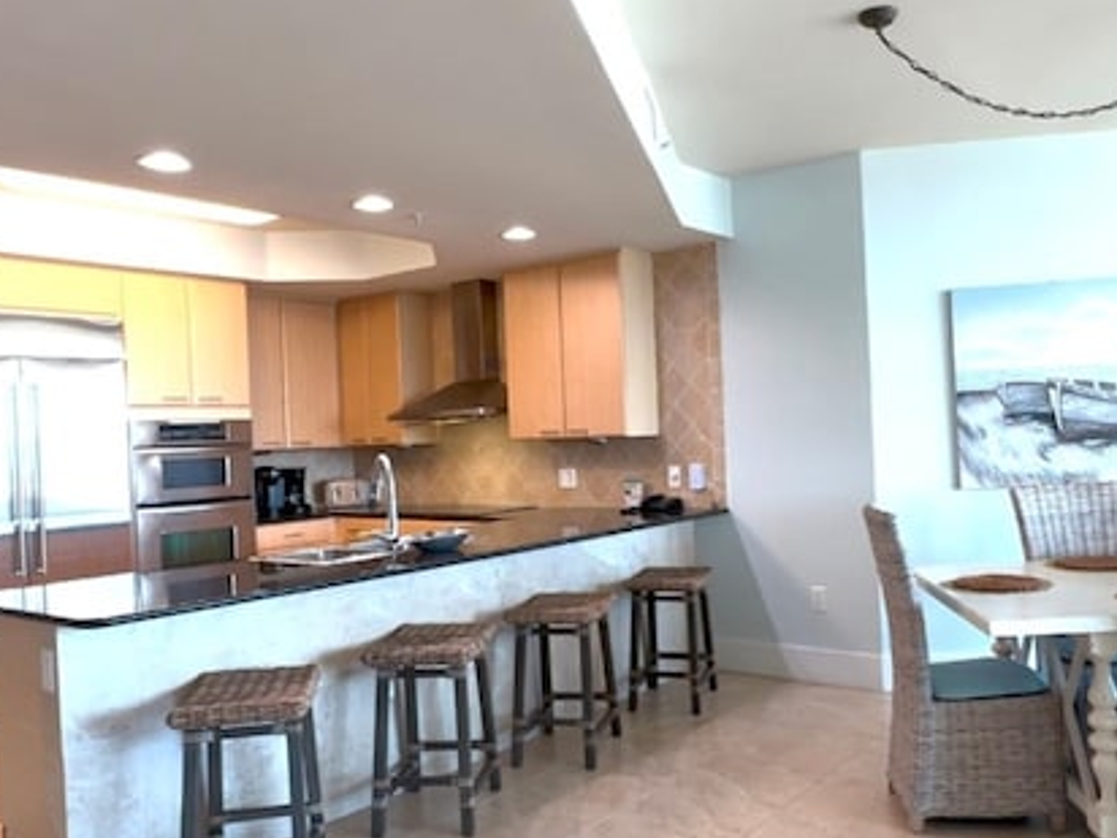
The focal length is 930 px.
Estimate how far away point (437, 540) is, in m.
3.695
